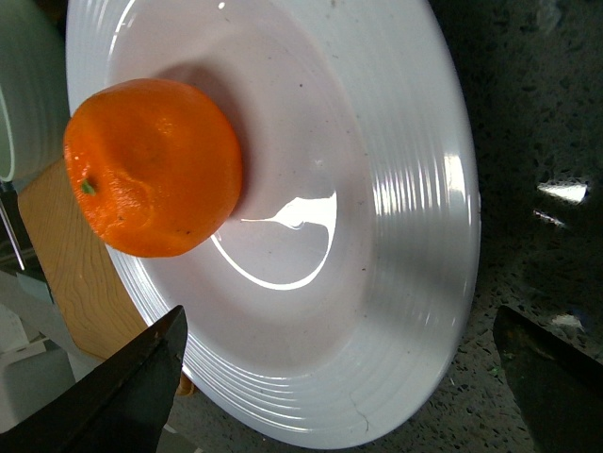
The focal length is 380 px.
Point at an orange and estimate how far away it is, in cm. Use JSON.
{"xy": [151, 168], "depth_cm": 13.4}
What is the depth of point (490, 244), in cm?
11.5
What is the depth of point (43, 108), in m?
0.225
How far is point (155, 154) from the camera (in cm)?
13.5
